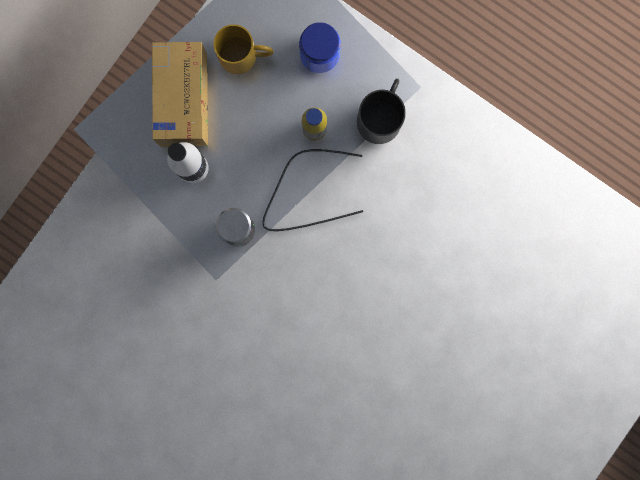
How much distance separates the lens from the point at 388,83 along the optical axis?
6.458 ft

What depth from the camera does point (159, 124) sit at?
73.56 inches

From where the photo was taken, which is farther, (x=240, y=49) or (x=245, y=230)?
(x=240, y=49)

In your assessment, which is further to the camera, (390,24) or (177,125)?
(390,24)

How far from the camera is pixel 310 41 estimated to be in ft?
6.139

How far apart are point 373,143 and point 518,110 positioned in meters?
0.895

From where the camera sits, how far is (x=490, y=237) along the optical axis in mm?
1953

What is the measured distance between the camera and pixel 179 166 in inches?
70.42

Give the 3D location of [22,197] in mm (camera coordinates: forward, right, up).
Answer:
(2713, -805, 115)

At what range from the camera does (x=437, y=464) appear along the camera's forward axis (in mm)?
1930

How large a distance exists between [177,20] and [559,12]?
1045 mm

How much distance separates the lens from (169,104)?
187.0 centimetres

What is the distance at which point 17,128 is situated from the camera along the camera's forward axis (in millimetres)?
2400

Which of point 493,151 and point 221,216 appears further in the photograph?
point 493,151

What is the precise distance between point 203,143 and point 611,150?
1.290 metres

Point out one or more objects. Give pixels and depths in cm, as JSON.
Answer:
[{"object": "mug", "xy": [237, 49], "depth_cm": 196.8}, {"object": "can", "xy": [235, 227], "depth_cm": 183.1}]

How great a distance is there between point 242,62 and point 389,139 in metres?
0.316

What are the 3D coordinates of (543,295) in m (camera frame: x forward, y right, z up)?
(1.947, 0.434, -0.108)
